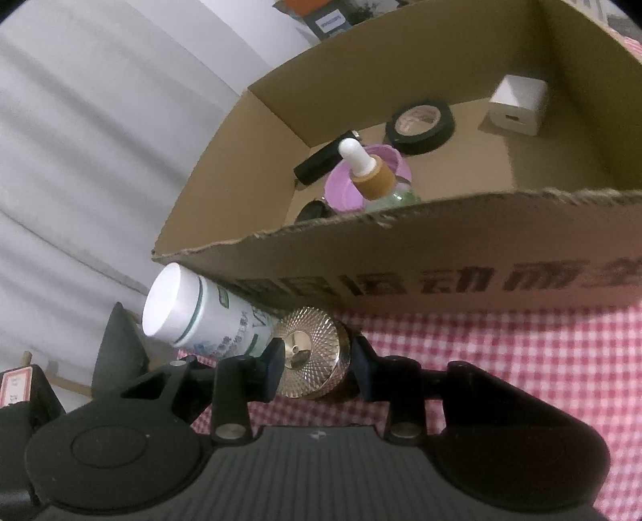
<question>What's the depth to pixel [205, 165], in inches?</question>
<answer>Estimated at 9.1 in.</answer>
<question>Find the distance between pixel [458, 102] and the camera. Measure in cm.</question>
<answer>22.6 cm, roughly.</answer>
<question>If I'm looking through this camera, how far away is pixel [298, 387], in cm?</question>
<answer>Pixel [298, 387] sits about 12.3 cm away.</answer>
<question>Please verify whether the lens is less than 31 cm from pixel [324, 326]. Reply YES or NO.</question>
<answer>YES</answer>
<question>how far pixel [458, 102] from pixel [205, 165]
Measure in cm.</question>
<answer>Close to 23.8 cm.</answer>
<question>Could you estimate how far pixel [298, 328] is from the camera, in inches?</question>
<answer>About 5.4 in from the camera.</answer>
